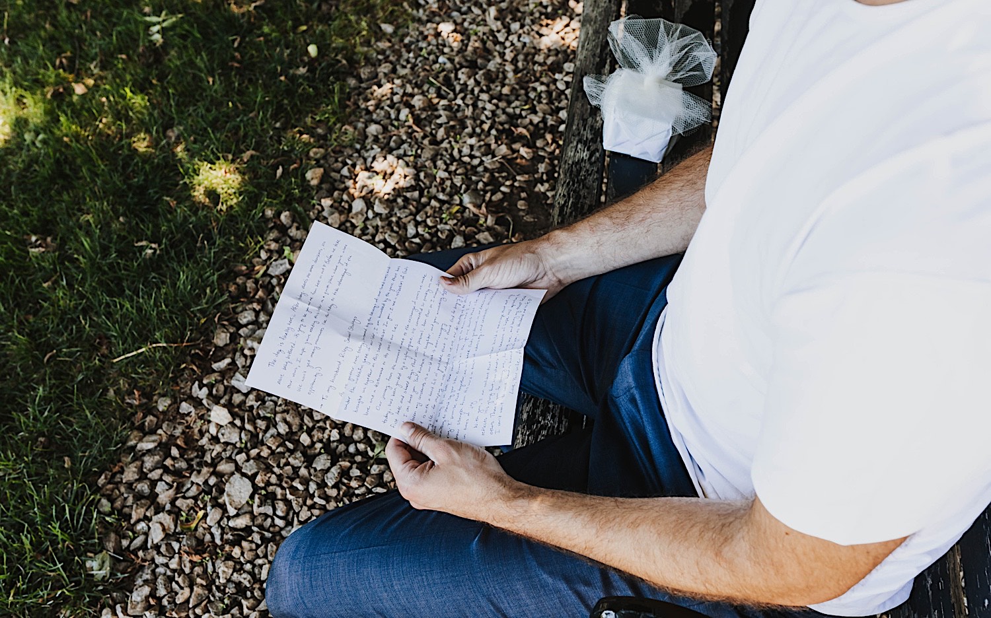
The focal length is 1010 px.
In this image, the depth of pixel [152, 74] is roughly 5.3 feet.
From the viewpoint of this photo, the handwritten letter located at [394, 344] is 3.3 feet away.
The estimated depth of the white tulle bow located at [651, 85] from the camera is 3.9 feet.
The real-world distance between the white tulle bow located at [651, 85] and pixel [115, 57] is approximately 3.0 feet.
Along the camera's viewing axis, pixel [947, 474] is 2.1 feet out.
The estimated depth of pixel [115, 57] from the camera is 5.4 feet.
